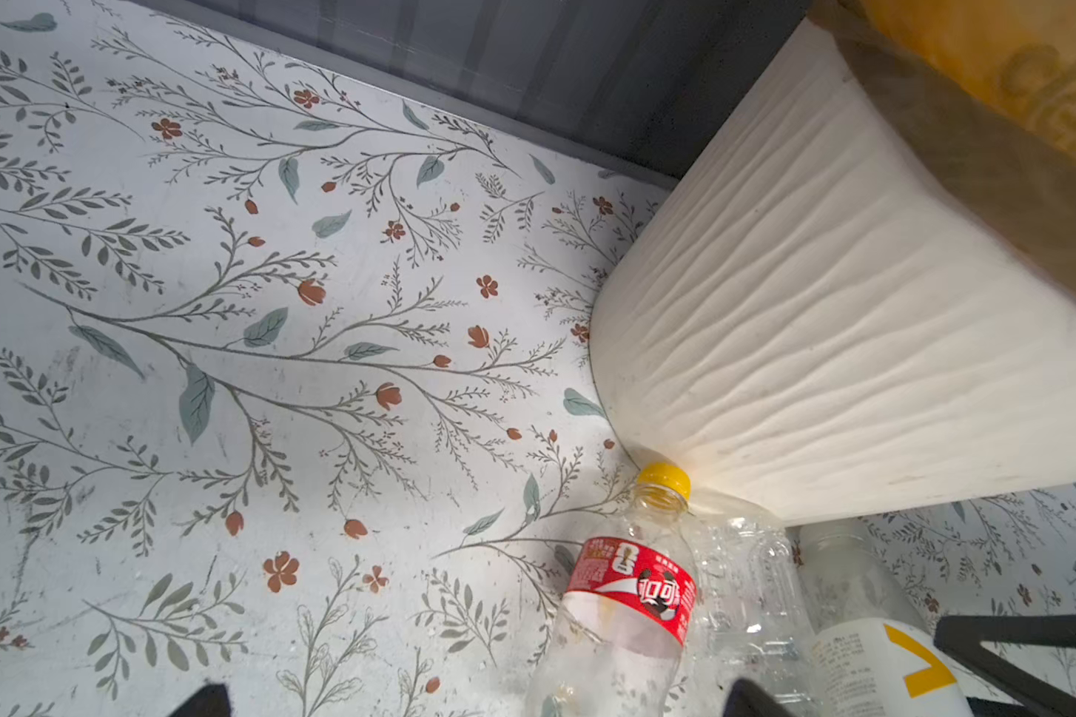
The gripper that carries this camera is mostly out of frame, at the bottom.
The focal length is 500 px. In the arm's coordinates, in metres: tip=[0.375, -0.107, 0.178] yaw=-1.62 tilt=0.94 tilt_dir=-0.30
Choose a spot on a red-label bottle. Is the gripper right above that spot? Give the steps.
Red-label bottle: pixel (620, 635)
Spot straight below the gripper: (355, 690)
Error right in the picture: about 0.112 m
Error up in the picture: about 0.021 m
Picture right, in the arm's axes = (cos(yaw), sin(yaw)) = (cos(-1.62), sin(-1.62)) = (-0.049, -0.999)
Picture up, in the arm's axes = (-sin(yaw), cos(yaw)) = (0.999, -0.049)
Move = error right * picture right + error up * picture up = 0.112 * (-0.049, -0.999) + 0.021 * (0.999, -0.049) = (0.015, -0.113) m
New position = tip + move = (0.375, -0.107) + (0.015, -0.113) = (0.390, -0.220) m
Distance to move = sqrt(0.015^2 + (-0.113)^2) = 0.114 m
Lined up (within 0.02 m)? 0.114 >= 0.02, so no
